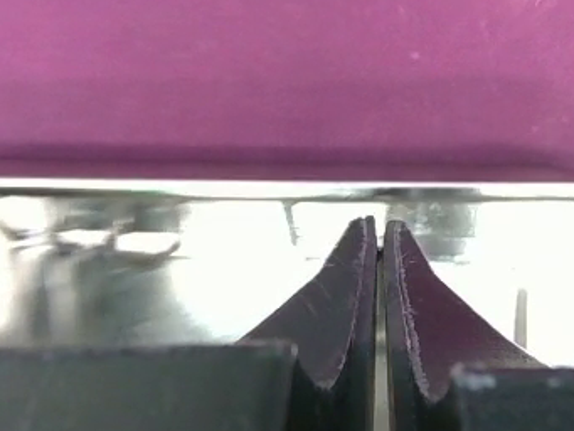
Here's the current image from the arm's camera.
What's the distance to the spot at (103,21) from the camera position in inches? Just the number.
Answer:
7.9
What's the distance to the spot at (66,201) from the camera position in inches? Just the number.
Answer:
8.4
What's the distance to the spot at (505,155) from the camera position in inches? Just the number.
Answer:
7.4
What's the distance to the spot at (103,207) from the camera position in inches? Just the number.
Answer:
8.4
